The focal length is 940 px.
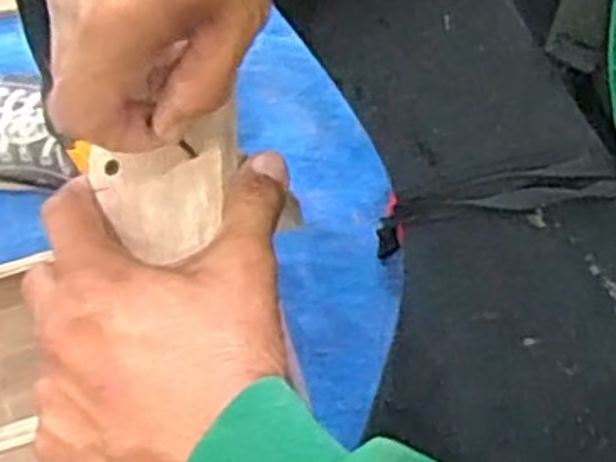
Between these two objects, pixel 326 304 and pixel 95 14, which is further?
pixel 326 304

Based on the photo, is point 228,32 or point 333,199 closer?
point 228,32

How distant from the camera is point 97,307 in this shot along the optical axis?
0.362 m

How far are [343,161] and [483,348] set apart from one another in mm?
508

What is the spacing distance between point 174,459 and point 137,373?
0.120ft

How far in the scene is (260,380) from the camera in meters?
0.333

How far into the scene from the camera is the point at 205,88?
36.8cm

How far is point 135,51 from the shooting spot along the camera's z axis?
1.098 feet

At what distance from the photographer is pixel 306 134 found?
0.861 metres

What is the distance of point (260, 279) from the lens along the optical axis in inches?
14.52

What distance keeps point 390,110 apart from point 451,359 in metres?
0.105

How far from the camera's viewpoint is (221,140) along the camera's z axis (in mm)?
413

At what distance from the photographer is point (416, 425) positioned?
36.6cm

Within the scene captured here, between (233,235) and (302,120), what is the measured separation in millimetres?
492

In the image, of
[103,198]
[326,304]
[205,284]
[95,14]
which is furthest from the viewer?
[326,304]

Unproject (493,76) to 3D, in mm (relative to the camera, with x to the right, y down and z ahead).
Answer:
(75, -62, 373)

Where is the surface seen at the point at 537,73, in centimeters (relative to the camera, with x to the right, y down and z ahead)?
(9.1, -6.2, 36.5)

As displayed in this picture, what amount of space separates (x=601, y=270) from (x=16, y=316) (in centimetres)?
59.8

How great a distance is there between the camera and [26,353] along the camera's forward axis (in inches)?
32.49

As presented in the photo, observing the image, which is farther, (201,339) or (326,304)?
(326,304)

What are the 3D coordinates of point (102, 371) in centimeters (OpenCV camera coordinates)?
(-7.6, 5.2, 35.2)

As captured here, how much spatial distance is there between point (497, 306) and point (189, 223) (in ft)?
0.447

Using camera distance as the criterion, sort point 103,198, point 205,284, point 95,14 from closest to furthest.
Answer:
1. point 95,14
2. point 205,284
3. point 103,198
